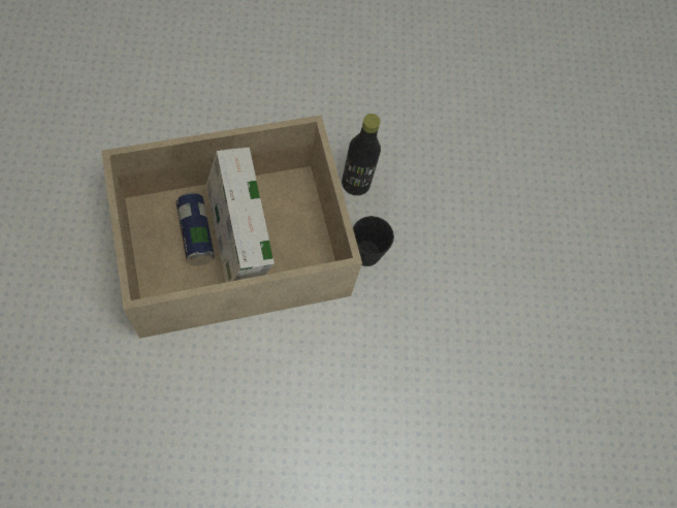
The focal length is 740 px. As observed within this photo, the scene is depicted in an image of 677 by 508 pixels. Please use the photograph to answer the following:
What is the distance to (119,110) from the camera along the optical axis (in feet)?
4.984

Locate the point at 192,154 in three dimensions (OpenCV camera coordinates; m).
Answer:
(-0.269, -0.183, 1.354)

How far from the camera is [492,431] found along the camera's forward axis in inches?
52.88

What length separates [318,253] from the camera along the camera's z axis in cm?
143.8

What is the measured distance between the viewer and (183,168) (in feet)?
4.572

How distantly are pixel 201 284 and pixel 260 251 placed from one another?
0.763ft

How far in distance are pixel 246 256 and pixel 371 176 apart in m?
0.354

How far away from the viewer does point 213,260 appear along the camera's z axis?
141.1 centimetres

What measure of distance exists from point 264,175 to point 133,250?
0.299 metres

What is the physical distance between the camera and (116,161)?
131.3 centimetres

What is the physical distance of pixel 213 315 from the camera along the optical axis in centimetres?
132.2

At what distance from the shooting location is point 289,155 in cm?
144.6

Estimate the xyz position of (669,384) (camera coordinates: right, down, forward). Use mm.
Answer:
(618, 244, 1409)

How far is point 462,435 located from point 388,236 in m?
0.383

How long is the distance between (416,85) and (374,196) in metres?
0.292

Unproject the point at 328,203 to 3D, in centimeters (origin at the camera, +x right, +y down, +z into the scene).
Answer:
(-1.9, -9.4, 139.1)

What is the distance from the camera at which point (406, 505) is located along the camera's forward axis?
4.197 ft

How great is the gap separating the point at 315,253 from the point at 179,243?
0.263 metres
